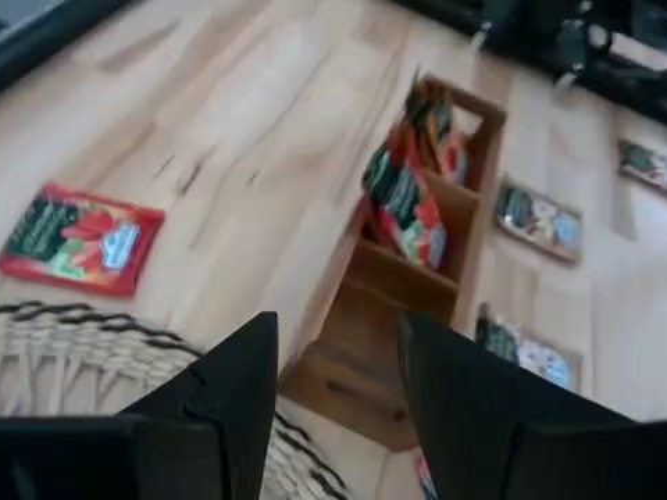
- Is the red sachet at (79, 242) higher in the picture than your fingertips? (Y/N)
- Y.
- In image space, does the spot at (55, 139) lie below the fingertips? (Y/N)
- N.
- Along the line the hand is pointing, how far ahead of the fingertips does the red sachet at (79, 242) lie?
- About 0.148 metres along the axis.
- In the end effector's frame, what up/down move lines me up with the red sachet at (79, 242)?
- It's 0.026 metres down.
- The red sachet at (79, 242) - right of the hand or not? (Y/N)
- N.
